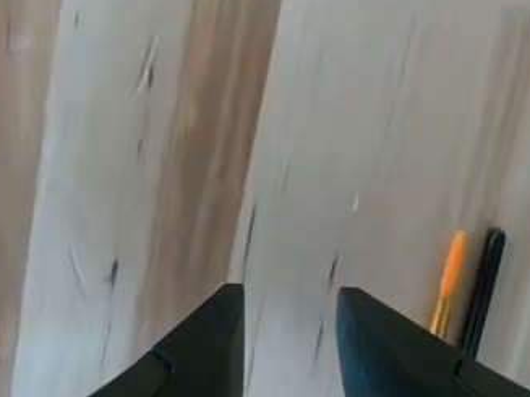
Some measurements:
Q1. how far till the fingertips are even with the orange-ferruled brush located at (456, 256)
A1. 1.4 cm.

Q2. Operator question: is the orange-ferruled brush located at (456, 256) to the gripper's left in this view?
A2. No

